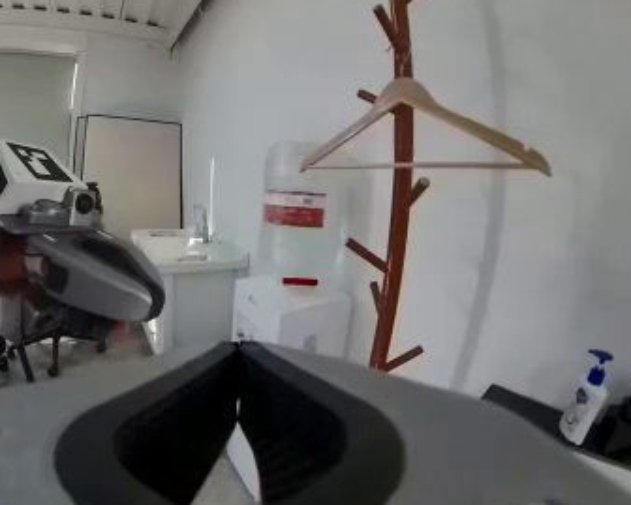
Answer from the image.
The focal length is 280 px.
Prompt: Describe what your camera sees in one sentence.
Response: A white room is seen past gripper jaws, with a wooden hanger on a branching coat stand, a water dispenser, a sink and some grey equipment.

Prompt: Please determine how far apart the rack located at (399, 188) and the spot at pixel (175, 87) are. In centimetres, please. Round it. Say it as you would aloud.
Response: three hundred fifteen centimetres

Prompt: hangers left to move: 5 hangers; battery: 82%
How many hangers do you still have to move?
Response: 5 hangers

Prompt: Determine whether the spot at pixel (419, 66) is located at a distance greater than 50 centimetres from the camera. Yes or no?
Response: yes

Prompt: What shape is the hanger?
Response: The hanger is roughly triangular, with two sloping arms and a straight bar along the bottom.

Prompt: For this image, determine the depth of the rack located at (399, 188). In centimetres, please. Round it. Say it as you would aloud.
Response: forty-nine centimetres

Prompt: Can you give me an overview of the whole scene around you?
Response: You are in a room with white walls, facing a reddish-brown coat stand that holds a wooden hanger. Behind it are a water dispenser with a large clear bottle and a white sink, with grey equipment off to the left. A white pump bottle with a blue top stands on the right, and dark gripper jaws fill the bottom of the view.

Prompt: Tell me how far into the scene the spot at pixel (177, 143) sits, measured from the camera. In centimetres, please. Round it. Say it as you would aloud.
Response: two hundred thirty-seven centimetres

